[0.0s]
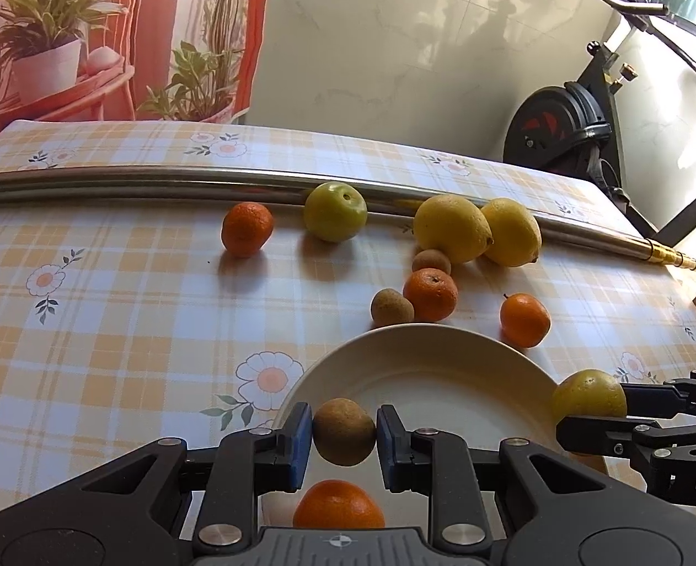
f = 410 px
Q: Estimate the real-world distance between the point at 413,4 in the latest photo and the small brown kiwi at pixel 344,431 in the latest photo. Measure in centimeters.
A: 144.3 cm
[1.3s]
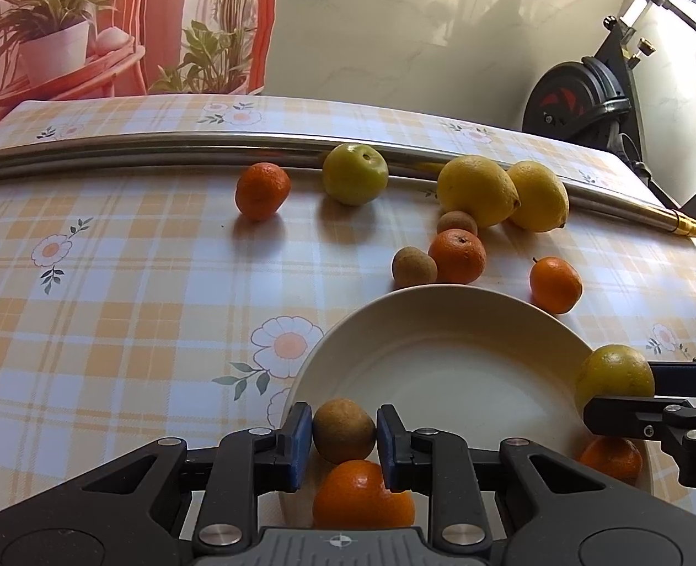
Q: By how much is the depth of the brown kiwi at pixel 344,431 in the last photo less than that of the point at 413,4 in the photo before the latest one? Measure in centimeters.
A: 101.5 cm
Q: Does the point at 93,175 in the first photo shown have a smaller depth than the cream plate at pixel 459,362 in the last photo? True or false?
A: false
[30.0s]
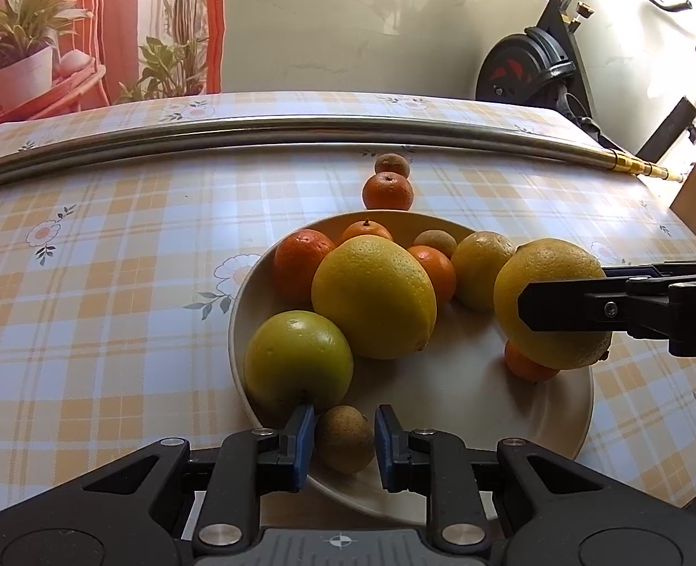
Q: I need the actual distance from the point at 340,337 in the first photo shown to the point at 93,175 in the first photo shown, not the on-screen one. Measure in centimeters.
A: 24.3 cm
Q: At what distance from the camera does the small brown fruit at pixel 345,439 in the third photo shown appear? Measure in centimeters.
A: 15.0 cm
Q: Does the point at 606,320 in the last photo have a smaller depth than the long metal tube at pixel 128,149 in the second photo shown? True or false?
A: true
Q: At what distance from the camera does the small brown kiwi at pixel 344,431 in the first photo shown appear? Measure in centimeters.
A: 12.8 cm
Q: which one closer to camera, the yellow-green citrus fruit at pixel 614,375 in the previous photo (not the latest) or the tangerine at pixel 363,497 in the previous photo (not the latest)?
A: the tangerine
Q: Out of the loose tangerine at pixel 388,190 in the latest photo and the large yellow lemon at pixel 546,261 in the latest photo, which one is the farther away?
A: the loose tangerine
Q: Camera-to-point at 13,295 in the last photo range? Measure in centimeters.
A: 21.4 cm
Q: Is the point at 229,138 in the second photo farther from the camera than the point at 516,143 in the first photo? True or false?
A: false
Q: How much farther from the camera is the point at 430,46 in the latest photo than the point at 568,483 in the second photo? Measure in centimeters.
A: 131.4 cm
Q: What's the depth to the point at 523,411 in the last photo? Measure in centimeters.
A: 20.4 cm
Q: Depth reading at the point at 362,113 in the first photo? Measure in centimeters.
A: 141.4 cm
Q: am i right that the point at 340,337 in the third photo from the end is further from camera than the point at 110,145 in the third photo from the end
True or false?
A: false
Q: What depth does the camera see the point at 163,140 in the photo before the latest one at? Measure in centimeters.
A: 29.0 cm
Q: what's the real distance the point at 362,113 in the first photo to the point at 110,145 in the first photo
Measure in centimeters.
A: 118.0 cm
